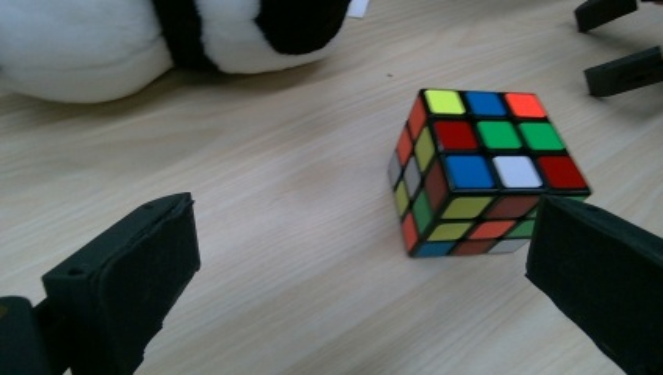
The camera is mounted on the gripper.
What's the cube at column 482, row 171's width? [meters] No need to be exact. ~0.08 meters
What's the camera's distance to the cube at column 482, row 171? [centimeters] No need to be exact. ~13 centimeters
